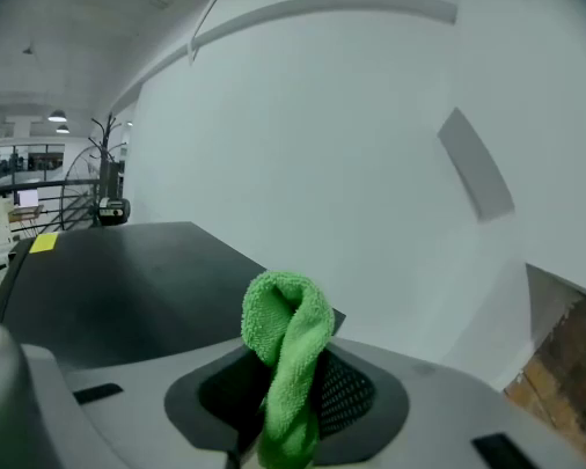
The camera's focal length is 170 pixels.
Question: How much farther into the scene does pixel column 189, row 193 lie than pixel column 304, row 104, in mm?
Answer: 286 millimetres

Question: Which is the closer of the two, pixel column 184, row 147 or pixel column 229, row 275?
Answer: pixel column 229, row 275

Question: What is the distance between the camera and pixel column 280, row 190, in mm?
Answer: 558 millimetres

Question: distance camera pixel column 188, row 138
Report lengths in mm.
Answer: 763 millimetres

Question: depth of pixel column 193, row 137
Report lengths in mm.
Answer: 740 millimetres

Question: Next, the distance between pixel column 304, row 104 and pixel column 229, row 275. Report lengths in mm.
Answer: 546 millimetres

